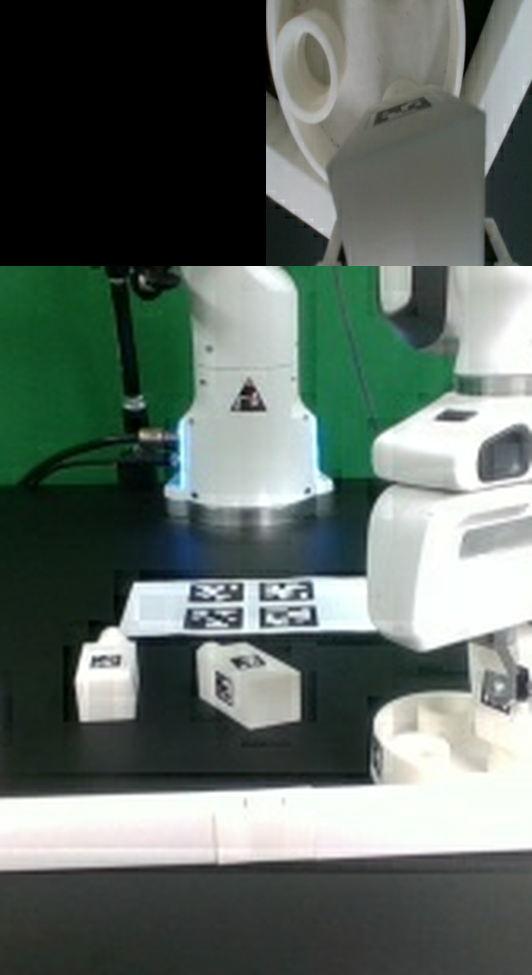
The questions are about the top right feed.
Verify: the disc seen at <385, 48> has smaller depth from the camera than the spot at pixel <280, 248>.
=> yes
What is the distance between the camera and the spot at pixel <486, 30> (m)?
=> approx. 0.111 m
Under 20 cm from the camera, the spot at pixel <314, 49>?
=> yes
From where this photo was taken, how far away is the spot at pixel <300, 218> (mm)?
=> approx. 156 mm
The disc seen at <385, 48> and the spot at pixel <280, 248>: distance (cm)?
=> approx. 13.6 cm
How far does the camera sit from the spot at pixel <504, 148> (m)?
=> approx. 0.143 m
